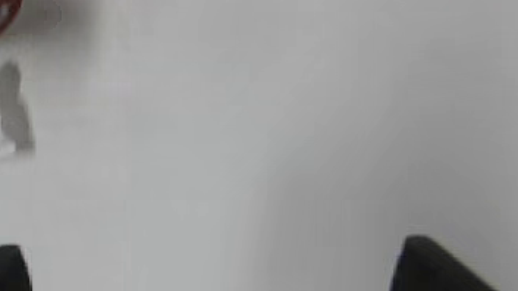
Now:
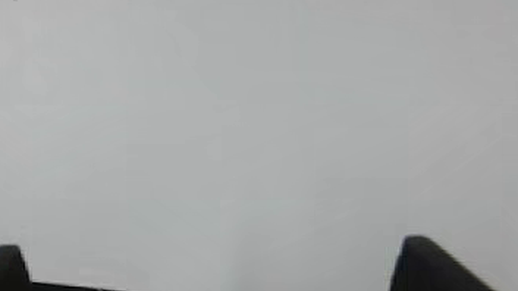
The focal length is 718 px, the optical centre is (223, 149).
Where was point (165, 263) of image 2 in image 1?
out of view
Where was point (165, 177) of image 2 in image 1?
out of view
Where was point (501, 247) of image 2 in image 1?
out of view
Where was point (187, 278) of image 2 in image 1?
out of view
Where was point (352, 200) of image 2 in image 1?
out of view
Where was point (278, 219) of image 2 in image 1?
out of view
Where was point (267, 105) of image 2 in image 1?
out of view
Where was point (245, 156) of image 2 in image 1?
out of view
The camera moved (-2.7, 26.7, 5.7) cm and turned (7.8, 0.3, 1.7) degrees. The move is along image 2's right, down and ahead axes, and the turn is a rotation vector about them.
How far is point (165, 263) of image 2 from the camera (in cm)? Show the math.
In image 1: out of view, so can't triangulate
Estimated depth ≈ 27.4 cm
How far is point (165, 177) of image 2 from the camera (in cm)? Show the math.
In image 1: out of view, so can't triangulate
Estimated depth ≈ 27.5 cm
